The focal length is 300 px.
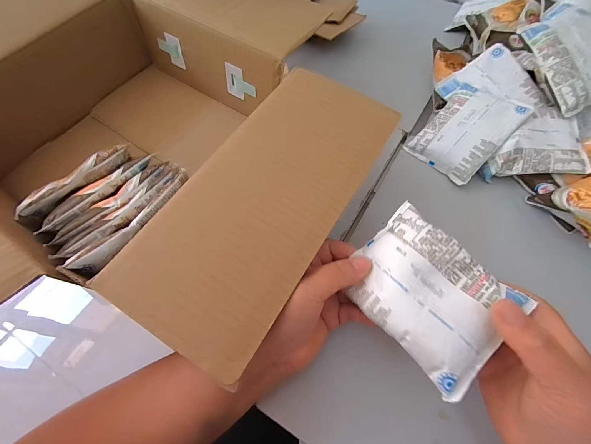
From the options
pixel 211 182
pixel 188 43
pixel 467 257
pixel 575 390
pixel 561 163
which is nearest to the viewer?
pixel 575 390

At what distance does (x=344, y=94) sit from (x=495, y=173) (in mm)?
223

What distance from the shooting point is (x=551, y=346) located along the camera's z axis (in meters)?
0.18

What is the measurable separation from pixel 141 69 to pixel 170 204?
36.8 cm

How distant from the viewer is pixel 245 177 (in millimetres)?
271

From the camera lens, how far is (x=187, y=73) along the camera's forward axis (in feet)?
1.52

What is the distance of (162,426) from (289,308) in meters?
0.12

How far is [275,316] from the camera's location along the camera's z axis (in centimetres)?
22.0

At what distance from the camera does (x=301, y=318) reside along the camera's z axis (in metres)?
0.23

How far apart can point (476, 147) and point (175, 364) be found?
41.2 centimetres

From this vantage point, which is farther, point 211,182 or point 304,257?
point 211,182

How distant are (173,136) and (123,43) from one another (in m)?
0.17

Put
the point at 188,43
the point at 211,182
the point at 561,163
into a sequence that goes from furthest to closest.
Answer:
1. the point at 188,43
2. the point at 561,163
3. the point at 211,182

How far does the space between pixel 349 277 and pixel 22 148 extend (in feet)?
1.55

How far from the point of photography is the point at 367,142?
29.8 cm

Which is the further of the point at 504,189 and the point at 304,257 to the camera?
the point at 504,189

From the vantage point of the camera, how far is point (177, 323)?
0.709 feet

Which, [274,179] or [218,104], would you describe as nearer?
[274,179]

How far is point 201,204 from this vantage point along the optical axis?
0.26 meters

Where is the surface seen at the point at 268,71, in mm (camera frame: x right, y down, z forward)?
(-33, -185, 367)

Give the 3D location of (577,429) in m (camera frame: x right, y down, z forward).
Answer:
(0.164, 0.121, 0.173)

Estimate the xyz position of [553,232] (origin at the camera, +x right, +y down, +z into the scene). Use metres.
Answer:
(0.316, 0.013, 0.364)

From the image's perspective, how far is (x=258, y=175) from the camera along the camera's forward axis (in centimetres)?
27.2
